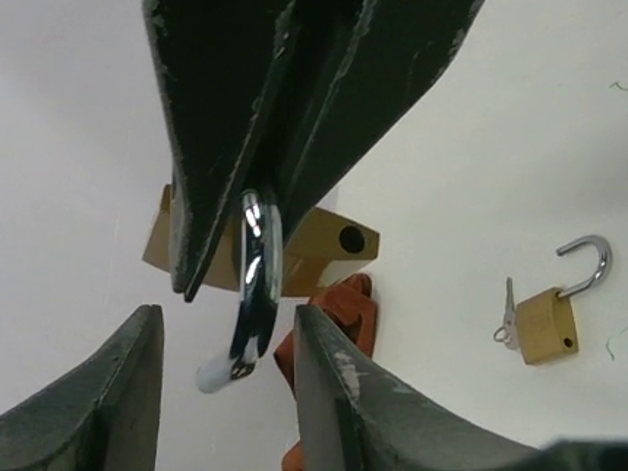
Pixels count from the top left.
The range from the camera to the surface at (47, 18) is 66.1 centimeters.
Measured from the camera, the surface at (450, 81) is 52.0 centimeters away.
In camera coordinates, the surface at (308, 364) has a depth of 11.1 centimeters.
